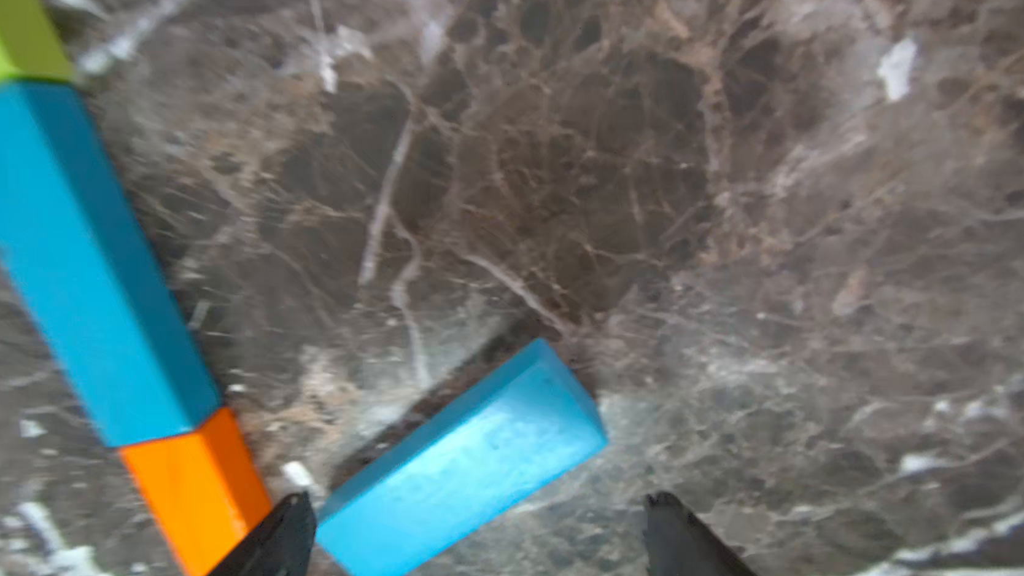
Okay, and how long is the loose teal block?
A: 9.0 cm
B: 5.5 cm
C: 14.6 cm
D: 23.8 cm

A

Would you mind estimating how wide the loose teal block is?
A: 5.0 cm
B: 3.1 cm

B

Depth reading at the loose teal block?
A: 11.1 cm
B: 22.8 cm

A

